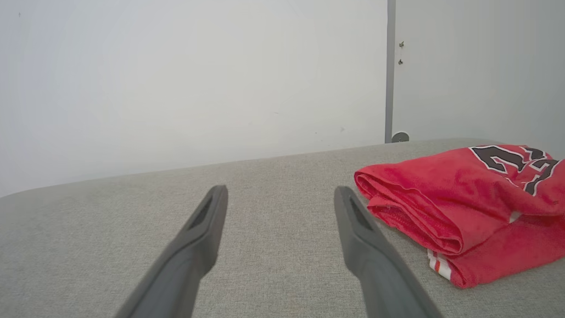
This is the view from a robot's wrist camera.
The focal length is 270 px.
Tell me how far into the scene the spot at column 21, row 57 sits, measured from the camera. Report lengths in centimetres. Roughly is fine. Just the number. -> 59
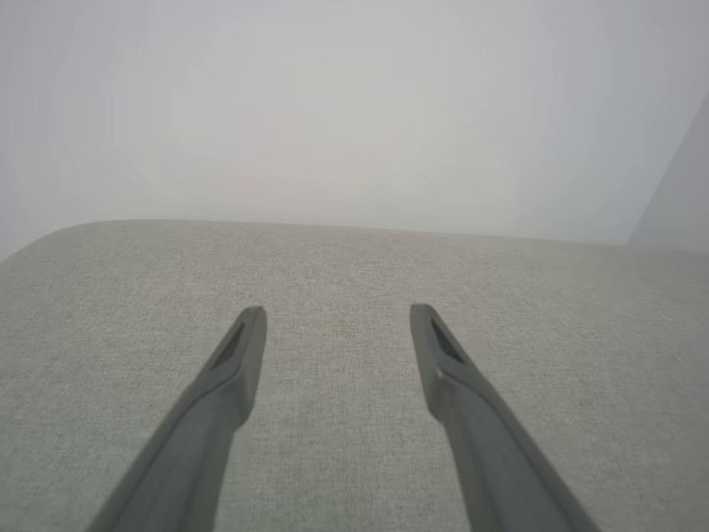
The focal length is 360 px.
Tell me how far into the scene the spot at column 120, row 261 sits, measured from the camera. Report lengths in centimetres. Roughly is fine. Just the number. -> 35
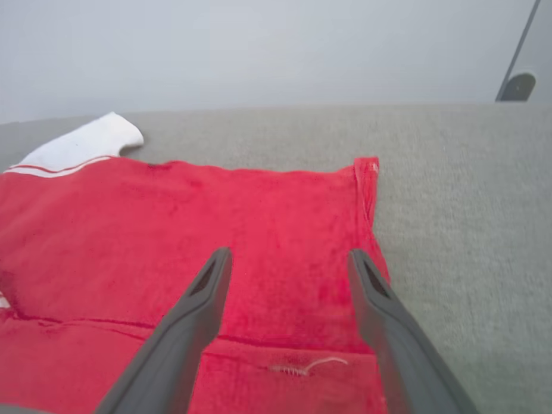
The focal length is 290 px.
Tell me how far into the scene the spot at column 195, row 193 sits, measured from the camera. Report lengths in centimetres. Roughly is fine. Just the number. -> 26
